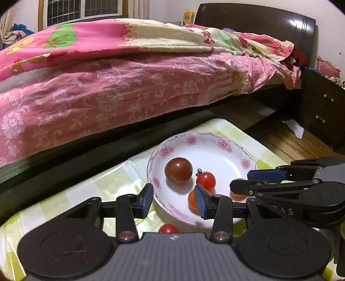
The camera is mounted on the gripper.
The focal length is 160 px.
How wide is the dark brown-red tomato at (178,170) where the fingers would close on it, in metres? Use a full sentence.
The span of the dark brown-red tomato at (178,170) from edge to edge is 0.043 m.
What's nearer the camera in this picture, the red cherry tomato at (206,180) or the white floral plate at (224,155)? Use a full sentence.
Out of the red cherry tomato at (206,180) and the white floral plate at (224,155), closest to the camera is the red cherry tomato.
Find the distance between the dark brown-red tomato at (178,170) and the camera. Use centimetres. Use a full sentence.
From the viewpoint of this photo, the dark brown-red tomato at (178,170) is 23.3 cm away.
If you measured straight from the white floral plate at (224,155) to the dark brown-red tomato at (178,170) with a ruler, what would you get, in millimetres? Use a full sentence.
The white floral plate at (224,155) and the dark brown-red tomato at (178,170) are 110 mm apart.
